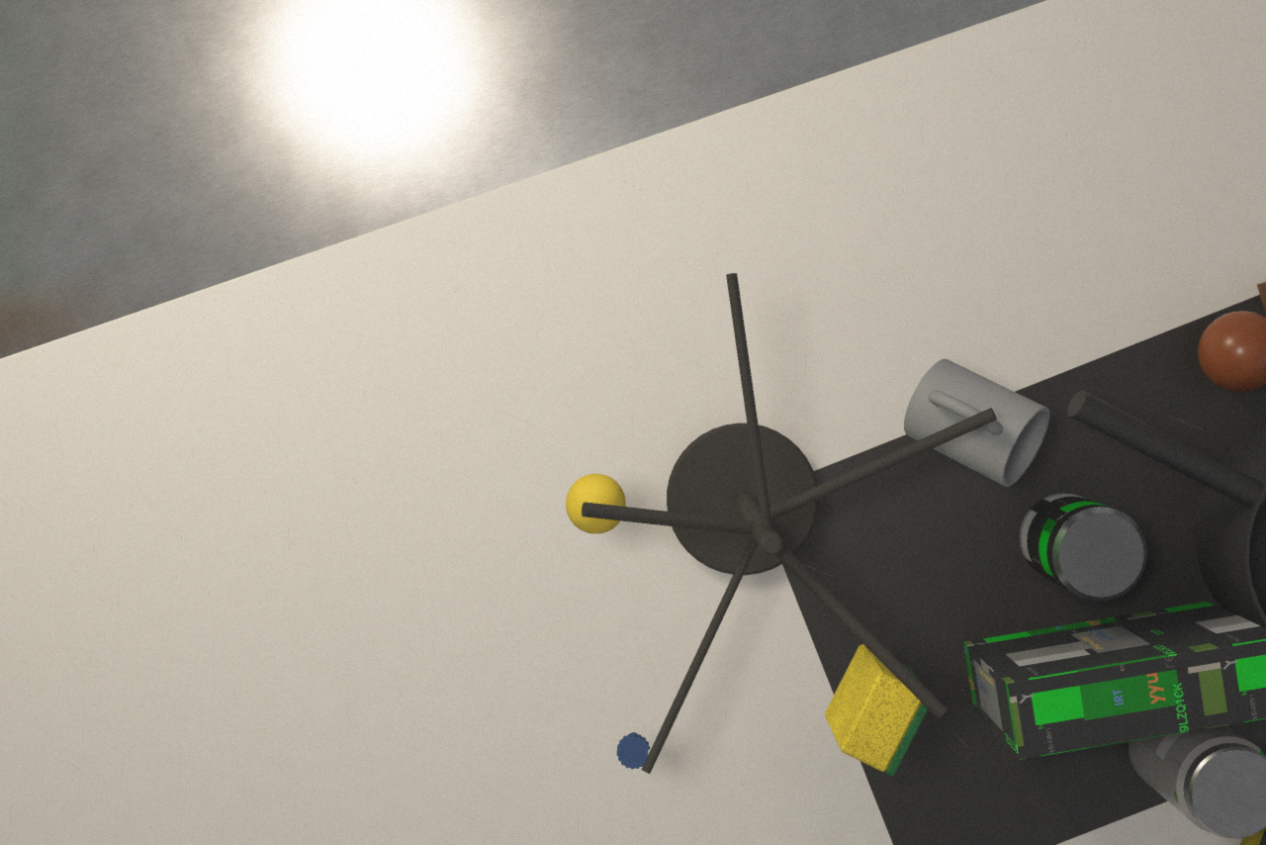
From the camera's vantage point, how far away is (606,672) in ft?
4.251

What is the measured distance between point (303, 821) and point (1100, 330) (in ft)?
2.618

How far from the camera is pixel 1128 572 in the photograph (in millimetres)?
1179

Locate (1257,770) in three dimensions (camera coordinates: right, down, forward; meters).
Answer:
(0.477, 0.266, 1.158)

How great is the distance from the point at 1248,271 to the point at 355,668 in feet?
2.713

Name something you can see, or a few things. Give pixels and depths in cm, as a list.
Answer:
- jar (1208, 778): 115.9 cm
- sponge (873, 713): 102.8 cm

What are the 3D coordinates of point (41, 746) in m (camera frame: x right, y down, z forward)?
(-0.508, 0.278, 1.300)

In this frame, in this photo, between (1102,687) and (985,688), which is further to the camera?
(985,688)

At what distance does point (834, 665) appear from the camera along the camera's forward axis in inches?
50.97

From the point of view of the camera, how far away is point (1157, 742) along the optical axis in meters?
1.235

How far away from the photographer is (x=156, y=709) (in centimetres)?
129.8

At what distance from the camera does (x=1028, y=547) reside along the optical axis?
1257 mm

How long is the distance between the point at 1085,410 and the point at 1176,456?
84 mm

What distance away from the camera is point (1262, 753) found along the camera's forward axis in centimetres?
117.6

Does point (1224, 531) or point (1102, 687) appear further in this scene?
point (1224, 531)

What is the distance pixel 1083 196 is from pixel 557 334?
1.498 ft

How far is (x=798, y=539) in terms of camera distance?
50.16 inches

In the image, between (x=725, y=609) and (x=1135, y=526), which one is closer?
(x=725, y=609)
